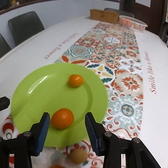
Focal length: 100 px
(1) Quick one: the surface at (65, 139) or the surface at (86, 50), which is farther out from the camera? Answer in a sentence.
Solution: The more distant is the surface at (86, 50).
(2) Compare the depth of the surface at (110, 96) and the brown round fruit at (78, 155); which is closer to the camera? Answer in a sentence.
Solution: The brown round fruit at (78, 155) sits closer.
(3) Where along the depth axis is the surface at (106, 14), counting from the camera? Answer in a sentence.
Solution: It's roughly 70 centimeters from the lens.
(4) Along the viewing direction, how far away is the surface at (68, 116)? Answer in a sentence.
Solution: I'd estimate 16 centimeters.
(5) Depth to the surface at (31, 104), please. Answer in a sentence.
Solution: Its depth is about 20 centimeters.
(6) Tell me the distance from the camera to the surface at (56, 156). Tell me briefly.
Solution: Somewhere near 14 centimeters.
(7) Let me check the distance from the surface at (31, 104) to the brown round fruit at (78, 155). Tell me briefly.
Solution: About 15 centimeters.
